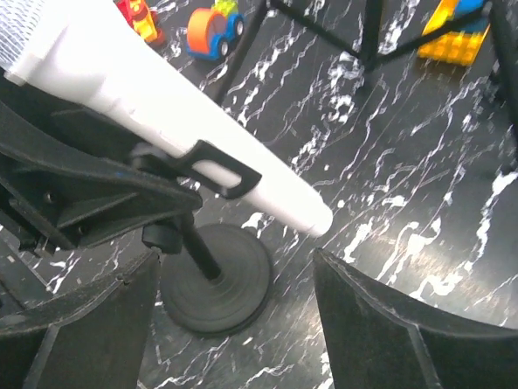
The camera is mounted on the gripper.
In this photo, which edge of the microphone seen at (x=74, y=48) faces toward the toy car seen at (x=216, y=26): right or left?
A: right B: left
Answer: A
If you set aside whichever of the toy car seen at (x=216, y=26) and the microphone seen at (x=74, y=48) is farther from the camera, is the microphone seen at (x=74, y=48) what remains?
A: no B: yes
Answer: B
Towing the toy car seen at (x=216, y=26) and the microphone seen at (x=74, y=48) away from the lens together, is the microphone seen at (x=74, y=48) the trailing one?
A: yes B: no
Answer: A
From the camera's view, which side of the gripper, right or left, is the same side the microphone seen at (x=74, y=48) is on?
A: left B: right
Answer: A
